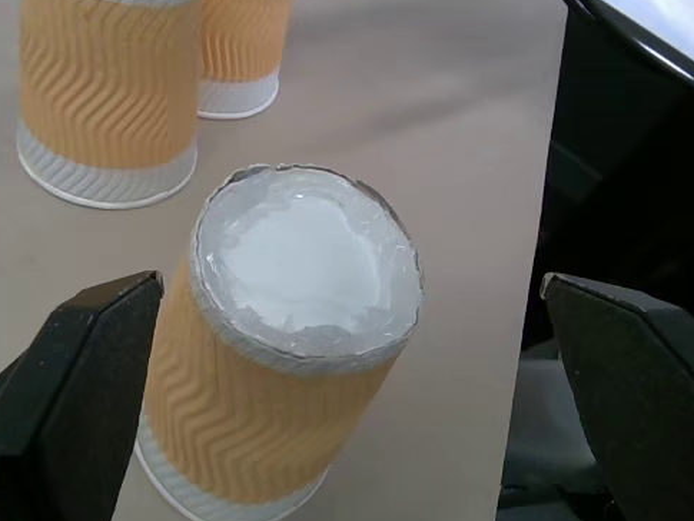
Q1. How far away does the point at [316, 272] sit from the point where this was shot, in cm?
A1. 12.1

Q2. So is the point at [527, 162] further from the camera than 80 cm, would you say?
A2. no

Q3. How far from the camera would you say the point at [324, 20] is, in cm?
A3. 35.7

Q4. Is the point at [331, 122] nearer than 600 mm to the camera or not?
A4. yes

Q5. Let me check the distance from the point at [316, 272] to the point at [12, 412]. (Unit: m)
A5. 0.071

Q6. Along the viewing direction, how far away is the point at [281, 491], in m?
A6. 0.153

